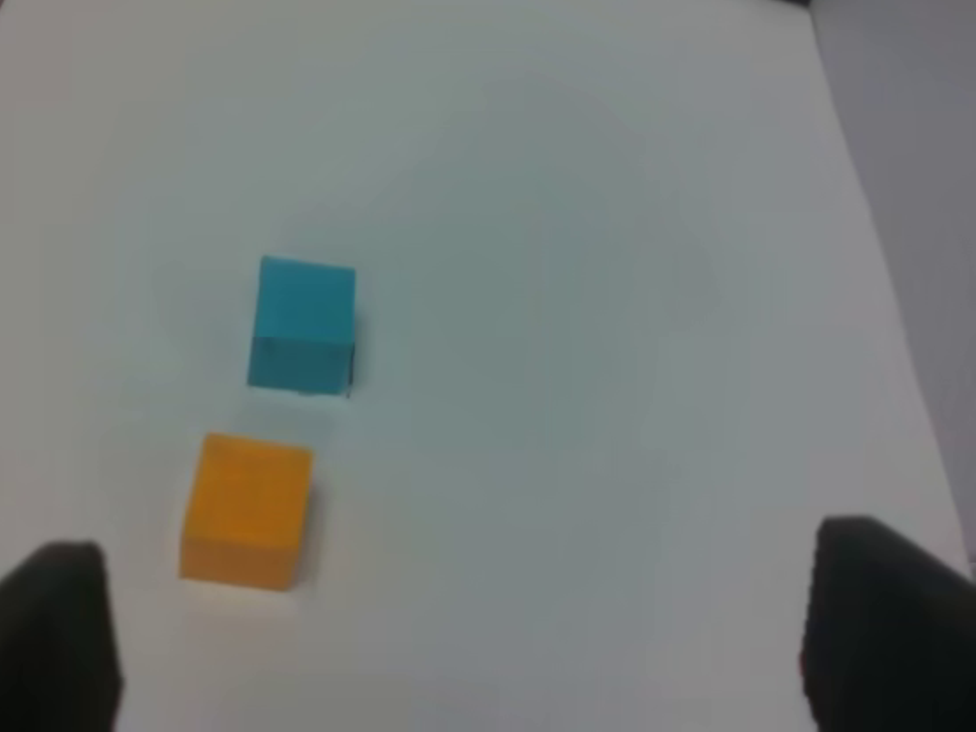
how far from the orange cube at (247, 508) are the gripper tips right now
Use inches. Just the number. 10
